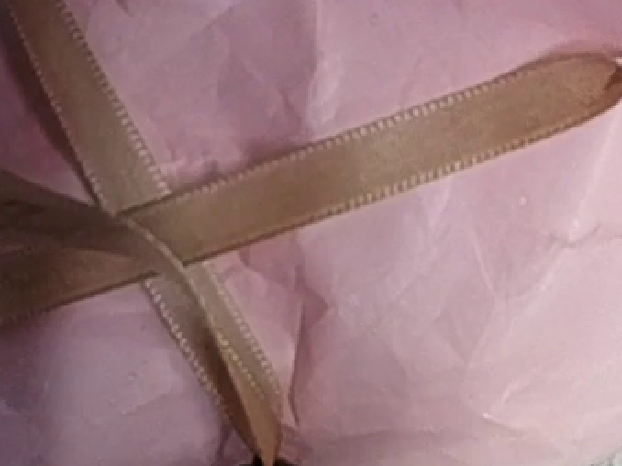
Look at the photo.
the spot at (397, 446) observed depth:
10.6cm.
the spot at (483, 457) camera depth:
11.0cm.
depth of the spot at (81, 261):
9.4cm.
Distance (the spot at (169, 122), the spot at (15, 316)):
4.1cm.
